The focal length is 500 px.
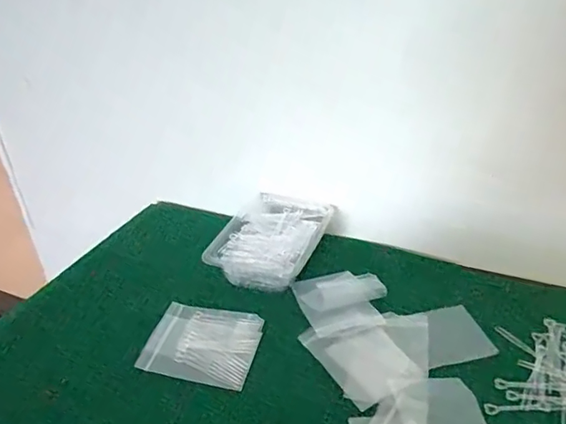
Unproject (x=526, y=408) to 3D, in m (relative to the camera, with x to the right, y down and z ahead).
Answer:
(0.231, 0.186, 0.474)

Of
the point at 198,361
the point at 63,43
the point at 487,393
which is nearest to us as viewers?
the point at 487,393

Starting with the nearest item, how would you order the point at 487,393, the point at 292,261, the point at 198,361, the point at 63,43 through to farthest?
the point at 487,393 → the point at 198,361 → the point at 292,261 → the point at 63,43

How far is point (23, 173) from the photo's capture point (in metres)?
1.028

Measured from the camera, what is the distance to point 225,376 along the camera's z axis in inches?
20.62

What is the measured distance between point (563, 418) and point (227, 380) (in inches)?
12.64

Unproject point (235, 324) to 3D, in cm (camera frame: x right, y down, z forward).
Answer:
(-5.6, 13.2, 58.7)

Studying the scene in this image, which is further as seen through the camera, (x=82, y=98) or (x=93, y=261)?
(x=82, y=98)

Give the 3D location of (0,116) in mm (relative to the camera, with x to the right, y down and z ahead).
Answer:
(-531, -179, 941)

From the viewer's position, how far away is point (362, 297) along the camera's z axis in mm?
607

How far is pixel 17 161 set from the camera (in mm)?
1008

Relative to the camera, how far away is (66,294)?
69.0 cm

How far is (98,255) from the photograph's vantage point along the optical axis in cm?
74.1

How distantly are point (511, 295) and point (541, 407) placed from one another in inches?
6.50

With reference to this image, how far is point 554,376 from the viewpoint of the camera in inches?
19.78

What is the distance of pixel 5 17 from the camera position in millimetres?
862

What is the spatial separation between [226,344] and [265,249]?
13.8 cm

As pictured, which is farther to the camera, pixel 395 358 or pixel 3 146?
pixel 3 146

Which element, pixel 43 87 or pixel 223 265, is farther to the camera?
pixel 43 87

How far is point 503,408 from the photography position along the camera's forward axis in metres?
0.476

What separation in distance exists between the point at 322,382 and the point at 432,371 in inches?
4.43

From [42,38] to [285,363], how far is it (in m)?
0.767
